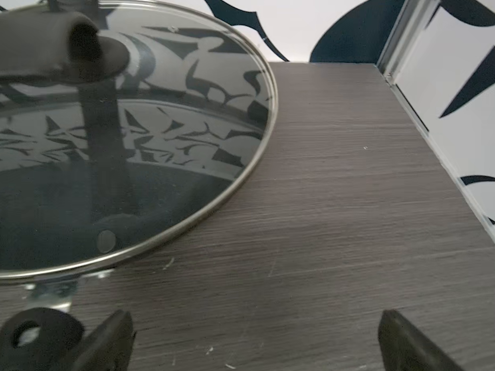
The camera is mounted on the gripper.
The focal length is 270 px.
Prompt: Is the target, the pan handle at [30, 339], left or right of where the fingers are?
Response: left

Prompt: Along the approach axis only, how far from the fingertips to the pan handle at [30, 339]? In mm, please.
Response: 10 millimetres

